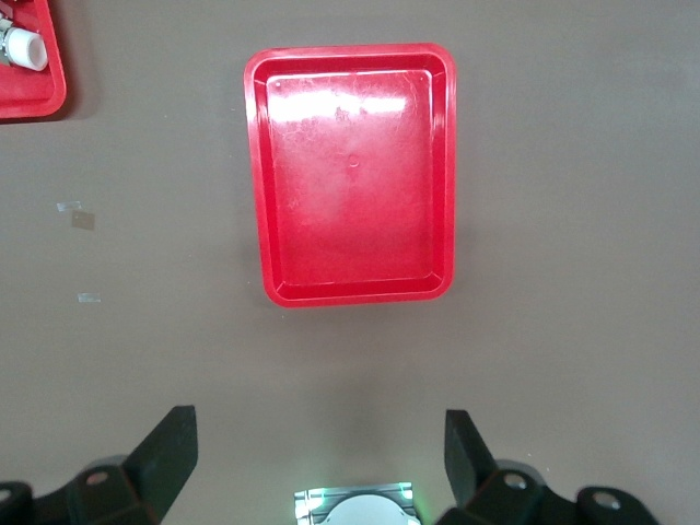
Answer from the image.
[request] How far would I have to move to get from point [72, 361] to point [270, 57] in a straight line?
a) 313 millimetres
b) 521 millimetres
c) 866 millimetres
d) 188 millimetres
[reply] b) 521 millimetres
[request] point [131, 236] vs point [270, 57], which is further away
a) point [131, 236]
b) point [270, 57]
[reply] a) point [131, 236]
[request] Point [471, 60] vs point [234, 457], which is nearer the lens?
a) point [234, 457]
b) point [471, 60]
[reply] b) point [471, 60]
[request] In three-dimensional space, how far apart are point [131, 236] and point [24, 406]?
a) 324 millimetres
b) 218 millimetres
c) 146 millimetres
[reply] a) 324 millimetres
